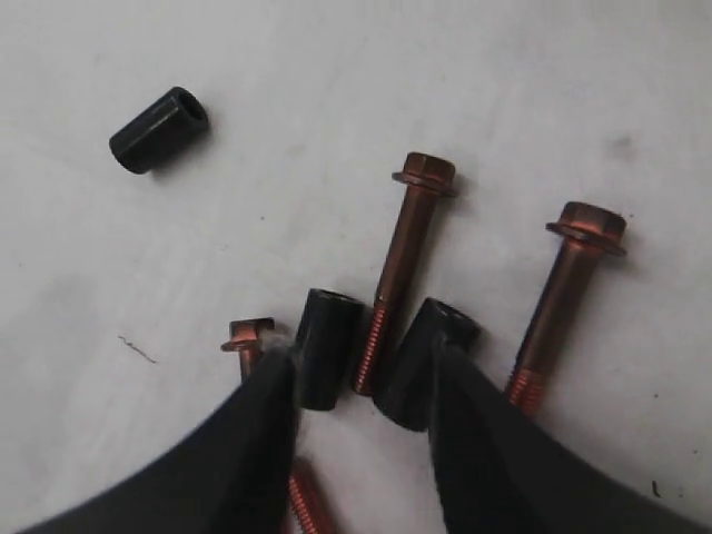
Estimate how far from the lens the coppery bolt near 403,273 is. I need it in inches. Somewhere near 6.4 in.
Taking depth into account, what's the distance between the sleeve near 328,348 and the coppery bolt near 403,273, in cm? It comes to 3.2 cm.
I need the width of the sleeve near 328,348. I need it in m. Something like 0.018 m.
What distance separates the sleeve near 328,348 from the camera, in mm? 162 mm or so.
